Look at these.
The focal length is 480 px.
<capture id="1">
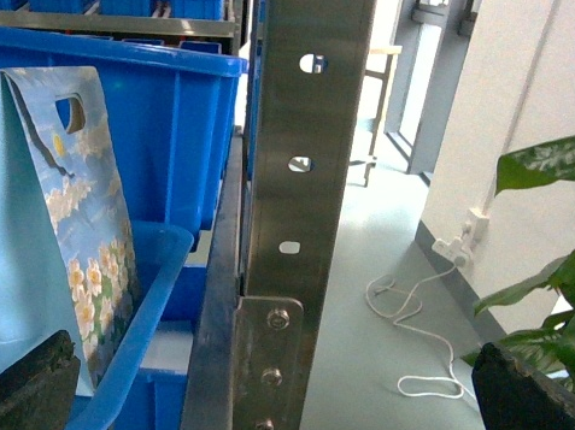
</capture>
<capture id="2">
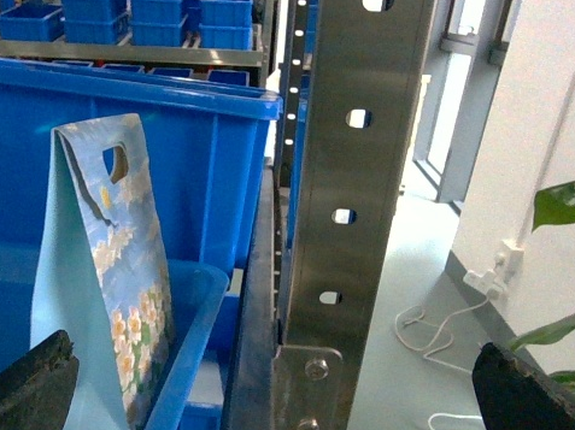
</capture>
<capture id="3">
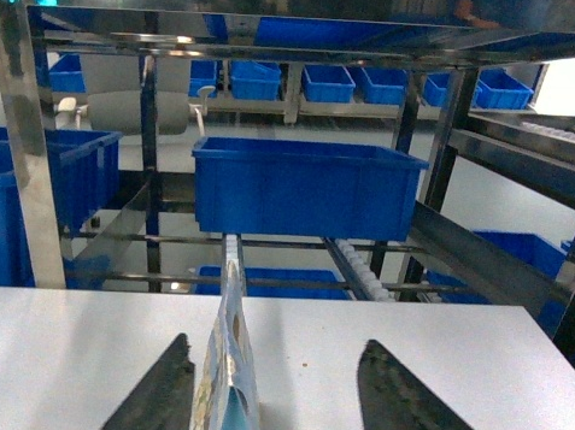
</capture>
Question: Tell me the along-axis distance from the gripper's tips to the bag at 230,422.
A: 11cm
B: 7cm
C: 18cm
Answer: A

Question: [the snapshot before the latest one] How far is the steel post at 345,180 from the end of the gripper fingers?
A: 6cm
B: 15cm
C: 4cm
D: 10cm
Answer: B

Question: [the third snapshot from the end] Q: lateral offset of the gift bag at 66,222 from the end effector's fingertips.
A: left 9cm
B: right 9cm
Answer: A

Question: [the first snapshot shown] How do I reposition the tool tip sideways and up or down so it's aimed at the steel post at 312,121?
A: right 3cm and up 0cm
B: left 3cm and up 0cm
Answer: A

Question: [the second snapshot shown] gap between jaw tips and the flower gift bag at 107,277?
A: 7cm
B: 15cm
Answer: B

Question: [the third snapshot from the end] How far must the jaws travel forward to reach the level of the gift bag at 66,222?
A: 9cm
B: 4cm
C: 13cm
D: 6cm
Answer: C

